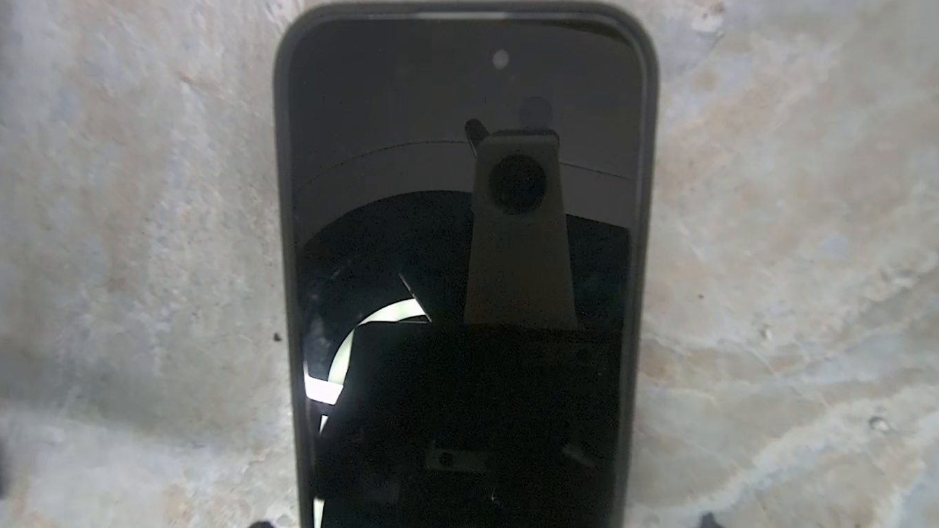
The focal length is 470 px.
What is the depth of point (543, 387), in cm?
10.6
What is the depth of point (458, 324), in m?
0.10
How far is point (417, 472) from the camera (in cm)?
11.1
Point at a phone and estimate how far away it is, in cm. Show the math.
Pixel: (466, 120)
Edges: (289, 347), (636, 350)
Size in pixels = sqrt((636 - 289)^2 + (350 - 347)^2) = 347 px
Physical size: about 8.0 cm
Depth = focal length * physical size / size in pixels = 470 * 8.0 / 347 = 10.8 cm
